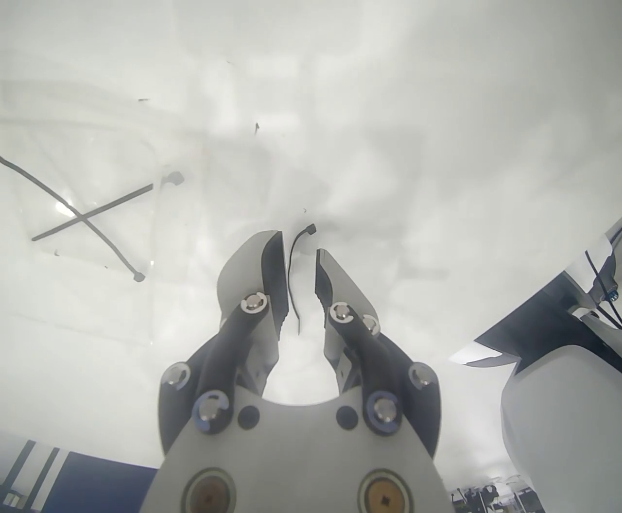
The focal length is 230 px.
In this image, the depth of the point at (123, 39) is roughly 7.8 centimetres.
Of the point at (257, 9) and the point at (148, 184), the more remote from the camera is the point at (148, 184).
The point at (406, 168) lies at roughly 11.1 centimetres from the camera.
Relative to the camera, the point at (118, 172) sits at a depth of 10.5 centimetres.
